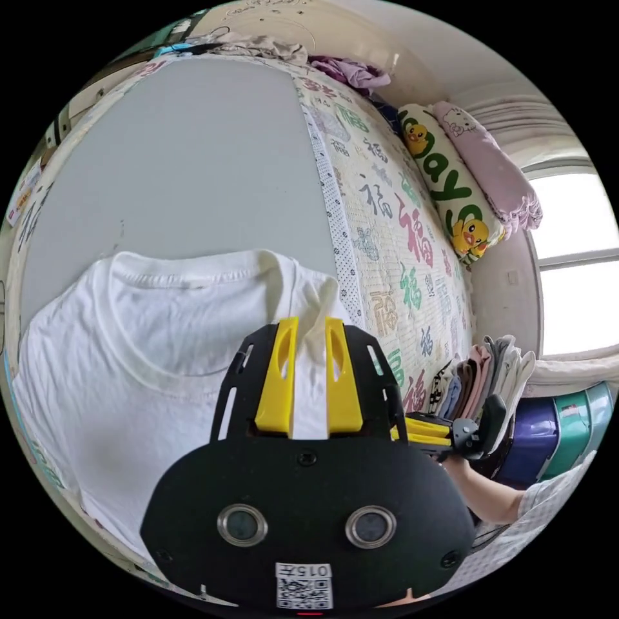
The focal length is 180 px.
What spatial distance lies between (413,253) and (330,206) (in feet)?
0.853

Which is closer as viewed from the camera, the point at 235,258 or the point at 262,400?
the point at 262,400

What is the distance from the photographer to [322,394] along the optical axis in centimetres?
19.6

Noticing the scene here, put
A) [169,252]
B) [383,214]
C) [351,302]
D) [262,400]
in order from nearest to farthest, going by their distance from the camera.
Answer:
[262,400]
[169,252]
[351,302]
[383,214]

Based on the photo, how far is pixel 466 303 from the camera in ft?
2.522

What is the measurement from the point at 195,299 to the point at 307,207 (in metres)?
0.181

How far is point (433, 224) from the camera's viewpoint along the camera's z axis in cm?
55.8

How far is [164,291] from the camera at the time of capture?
0.390 feet

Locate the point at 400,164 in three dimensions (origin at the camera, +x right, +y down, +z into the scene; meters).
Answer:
(0.333, -0.567, 0.483)

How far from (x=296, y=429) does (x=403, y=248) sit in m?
0.395

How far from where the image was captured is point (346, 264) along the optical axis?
24.8 cm

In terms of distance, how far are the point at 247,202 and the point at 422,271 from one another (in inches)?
16.47

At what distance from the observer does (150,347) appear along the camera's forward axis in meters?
0.111

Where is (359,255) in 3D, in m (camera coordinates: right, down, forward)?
(0.077, -0.096, 0.271)

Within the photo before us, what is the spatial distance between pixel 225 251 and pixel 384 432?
0.602 feet

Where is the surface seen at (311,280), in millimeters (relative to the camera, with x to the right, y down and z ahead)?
(1, -38, 196)

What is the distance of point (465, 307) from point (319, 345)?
0.967 meters

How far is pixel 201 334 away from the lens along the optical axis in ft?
0.449

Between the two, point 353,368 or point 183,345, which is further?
point 183,345

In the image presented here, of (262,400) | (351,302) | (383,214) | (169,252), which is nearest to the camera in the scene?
(262,400)

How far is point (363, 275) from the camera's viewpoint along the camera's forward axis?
0.889ft

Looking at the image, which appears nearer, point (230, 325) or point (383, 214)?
point (230, 325)

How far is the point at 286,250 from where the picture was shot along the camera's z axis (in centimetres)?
19.4
